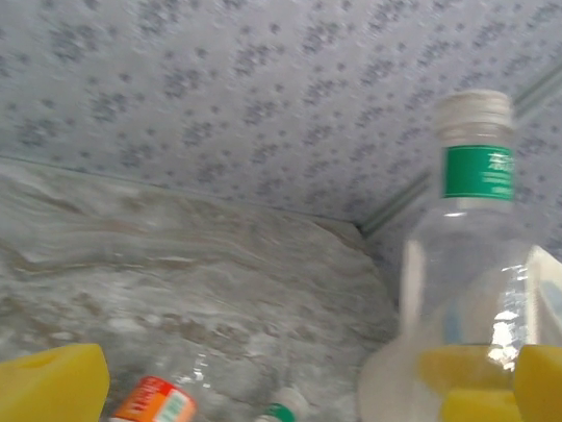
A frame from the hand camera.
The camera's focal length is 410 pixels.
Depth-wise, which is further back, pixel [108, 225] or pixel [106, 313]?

Pixel [108, 225]

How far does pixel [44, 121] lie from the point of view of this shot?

47.3 centimeters

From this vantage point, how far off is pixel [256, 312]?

56.6 centimeters

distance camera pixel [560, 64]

65.8 centimeters

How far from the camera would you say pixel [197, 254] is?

56.2 centimeters

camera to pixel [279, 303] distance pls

60.2 centimeters

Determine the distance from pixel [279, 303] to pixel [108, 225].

25.7 centimeters

